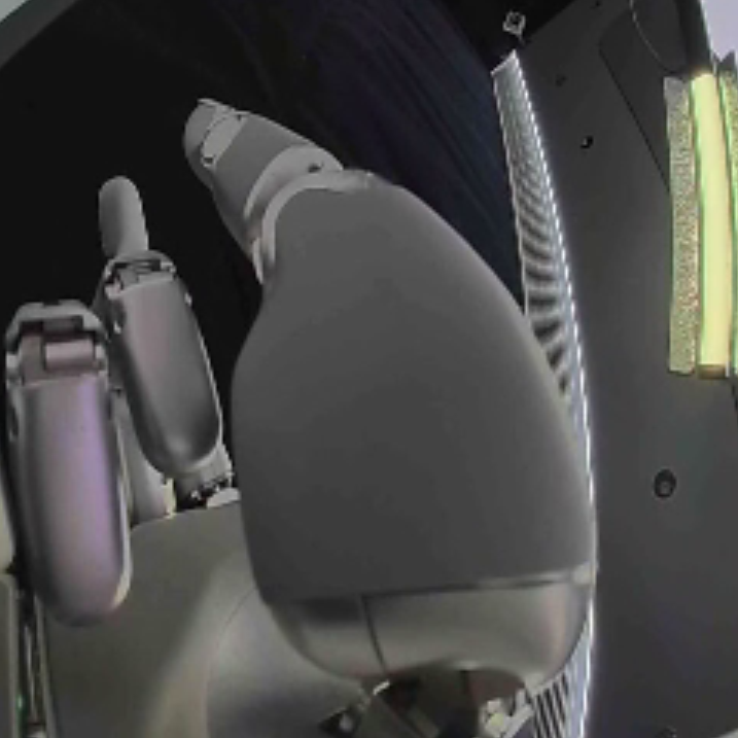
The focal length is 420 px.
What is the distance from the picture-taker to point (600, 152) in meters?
1.759

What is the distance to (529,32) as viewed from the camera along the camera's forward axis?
245.7cm

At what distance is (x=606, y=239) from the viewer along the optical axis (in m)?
1.585

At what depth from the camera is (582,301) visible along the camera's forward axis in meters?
1.565

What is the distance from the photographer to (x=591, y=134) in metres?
1.835
